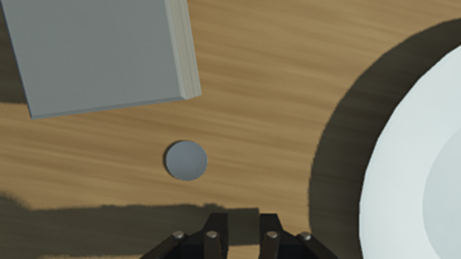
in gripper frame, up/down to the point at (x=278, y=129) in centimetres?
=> 5.5 up
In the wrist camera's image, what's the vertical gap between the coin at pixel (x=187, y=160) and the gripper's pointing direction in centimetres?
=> 3.9 up
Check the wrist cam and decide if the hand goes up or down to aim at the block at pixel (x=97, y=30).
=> up
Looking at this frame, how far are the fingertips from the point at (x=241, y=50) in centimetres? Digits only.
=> 9.6
